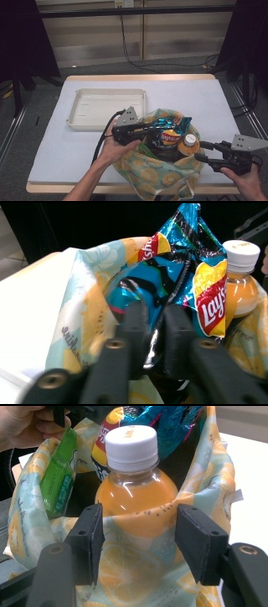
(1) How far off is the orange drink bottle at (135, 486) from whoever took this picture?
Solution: 10.0 centimeters
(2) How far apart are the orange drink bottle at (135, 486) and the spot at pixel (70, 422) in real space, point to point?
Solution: 18.1 centimeters
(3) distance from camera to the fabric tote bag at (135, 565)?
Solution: 11.9 centimeters
